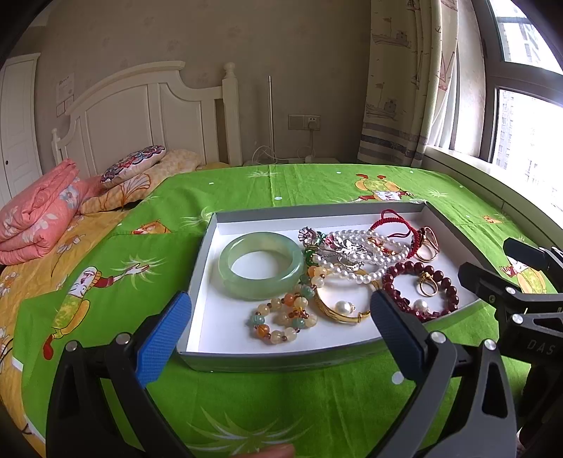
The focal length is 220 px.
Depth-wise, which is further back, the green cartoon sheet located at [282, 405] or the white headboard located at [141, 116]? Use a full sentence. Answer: Of the green cartoon sheet located at [282, 405] and the white headboard located at [141, 116], the one sitting further away is the white headboard.
